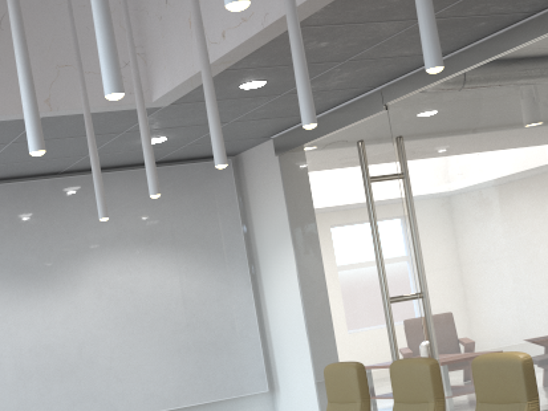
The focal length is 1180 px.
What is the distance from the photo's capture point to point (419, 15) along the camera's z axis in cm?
472

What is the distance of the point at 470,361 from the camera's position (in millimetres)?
9374

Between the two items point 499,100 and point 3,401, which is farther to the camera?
point 3,401

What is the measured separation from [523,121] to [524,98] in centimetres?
16

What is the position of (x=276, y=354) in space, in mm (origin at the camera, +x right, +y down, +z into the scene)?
(30, 1563, 12323)

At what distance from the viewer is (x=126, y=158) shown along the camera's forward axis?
11.5 meters

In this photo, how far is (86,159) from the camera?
36.6ft

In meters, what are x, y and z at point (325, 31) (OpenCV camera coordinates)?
(0.32, -1.09, 7.67)

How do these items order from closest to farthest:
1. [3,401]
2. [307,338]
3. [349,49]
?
1. [349,49]
2. [3,401]
3. [307,338]

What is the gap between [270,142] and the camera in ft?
39.3

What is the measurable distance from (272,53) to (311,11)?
1029 mm

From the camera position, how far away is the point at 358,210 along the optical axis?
1059 cm

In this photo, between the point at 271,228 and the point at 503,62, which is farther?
the point at 271,228

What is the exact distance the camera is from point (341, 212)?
10.8 metres

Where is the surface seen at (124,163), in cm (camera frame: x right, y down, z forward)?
(-151, -42, 1184)

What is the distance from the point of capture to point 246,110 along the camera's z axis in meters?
10.1

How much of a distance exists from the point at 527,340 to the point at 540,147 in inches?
55.3

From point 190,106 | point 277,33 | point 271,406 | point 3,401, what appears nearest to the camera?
point 277,33

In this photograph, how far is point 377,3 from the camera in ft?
23.6

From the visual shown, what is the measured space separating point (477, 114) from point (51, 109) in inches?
124

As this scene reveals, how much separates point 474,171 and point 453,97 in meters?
0.60

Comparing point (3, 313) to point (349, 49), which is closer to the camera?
point (349, 49)

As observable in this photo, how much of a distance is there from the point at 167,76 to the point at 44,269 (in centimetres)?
351
